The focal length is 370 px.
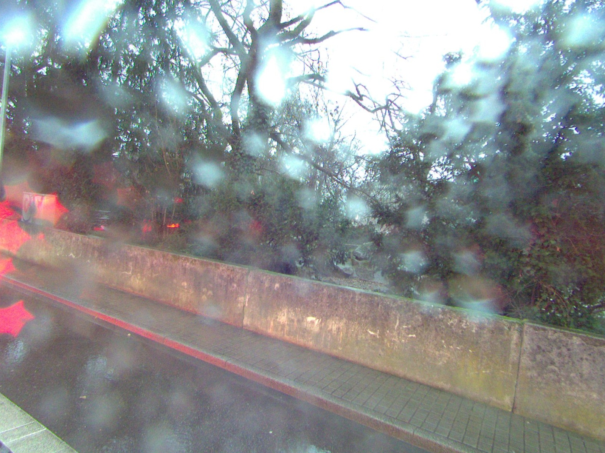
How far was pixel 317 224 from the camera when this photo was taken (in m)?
6.16

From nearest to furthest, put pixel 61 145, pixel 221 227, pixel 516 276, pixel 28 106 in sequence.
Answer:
pixel 516 276 < pixel 221 227 < pixel 61 145 < pixel 28 106

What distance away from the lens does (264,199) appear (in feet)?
21.1

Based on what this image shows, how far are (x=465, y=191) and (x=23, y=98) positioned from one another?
589 inches

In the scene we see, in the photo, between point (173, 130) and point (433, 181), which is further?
point (173, 130)

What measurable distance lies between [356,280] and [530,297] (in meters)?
13.2

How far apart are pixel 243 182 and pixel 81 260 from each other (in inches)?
140

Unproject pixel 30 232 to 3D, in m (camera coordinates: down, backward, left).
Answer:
(0.13, -8.39, 6.09)

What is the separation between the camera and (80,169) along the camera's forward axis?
907 centimetres

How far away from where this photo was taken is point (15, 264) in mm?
8346

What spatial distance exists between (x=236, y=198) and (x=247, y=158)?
5.31ft

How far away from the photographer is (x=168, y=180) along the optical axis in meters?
8.69

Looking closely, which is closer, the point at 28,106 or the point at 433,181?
the point at 433,181

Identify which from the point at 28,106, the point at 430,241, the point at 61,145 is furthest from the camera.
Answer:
the point at 28,106

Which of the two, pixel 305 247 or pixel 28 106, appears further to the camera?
pixel 28 106

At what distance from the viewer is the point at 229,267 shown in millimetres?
6188

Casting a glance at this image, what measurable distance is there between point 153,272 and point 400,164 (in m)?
4.23

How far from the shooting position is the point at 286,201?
6380 mm

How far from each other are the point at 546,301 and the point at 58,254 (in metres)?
8.79

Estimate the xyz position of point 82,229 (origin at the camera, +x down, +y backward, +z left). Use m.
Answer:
(0.08, -9.40, 5.51)

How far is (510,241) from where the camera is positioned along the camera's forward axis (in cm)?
510

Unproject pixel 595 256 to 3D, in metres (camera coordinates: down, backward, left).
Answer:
(0.43, -5.48, -4.33)

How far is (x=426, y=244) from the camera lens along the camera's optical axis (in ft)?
18.6
